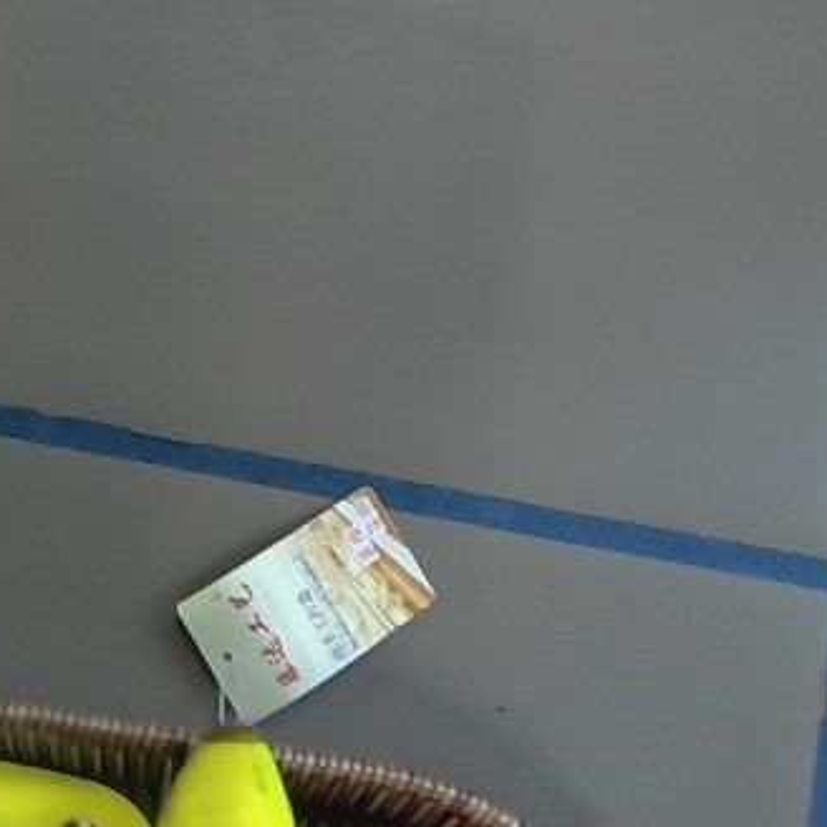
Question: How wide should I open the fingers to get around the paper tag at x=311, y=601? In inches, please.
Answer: Around 1.7 in.

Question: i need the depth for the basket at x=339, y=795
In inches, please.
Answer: Around 12.7 in.

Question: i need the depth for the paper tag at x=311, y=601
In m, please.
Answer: Around 0.361 m.

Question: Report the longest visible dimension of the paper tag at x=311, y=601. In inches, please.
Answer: Around 2.8 in.

